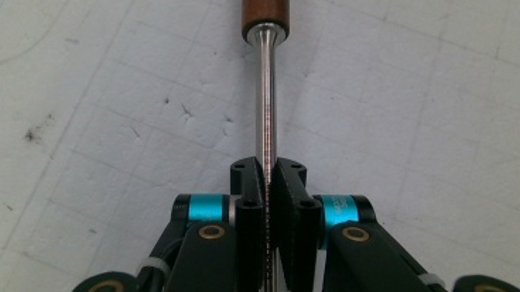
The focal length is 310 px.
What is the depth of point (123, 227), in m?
0.109
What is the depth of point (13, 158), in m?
0.114
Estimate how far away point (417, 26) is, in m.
0.129
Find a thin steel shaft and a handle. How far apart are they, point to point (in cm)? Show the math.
Thin steel shaft: pixel (266, 34), depth ≈ 9.9 cm
Handle: pixel (274, 16), depth ≈ 9.6 cm
Difference across the image ≈ 0.5 cm
Depth difference = 9.9 - 9.6 = 0.3 cm
Distance = √(difference across the image² + depth difference²) = √(0.5² + 0.3²) = 0.6 cm
